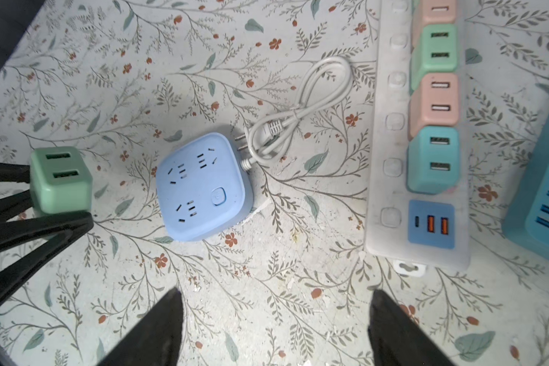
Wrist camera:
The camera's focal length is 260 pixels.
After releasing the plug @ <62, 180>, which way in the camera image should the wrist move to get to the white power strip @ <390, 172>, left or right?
Right
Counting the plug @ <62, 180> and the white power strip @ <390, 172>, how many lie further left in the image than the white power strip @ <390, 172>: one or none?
One
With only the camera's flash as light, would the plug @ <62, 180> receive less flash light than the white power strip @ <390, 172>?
No
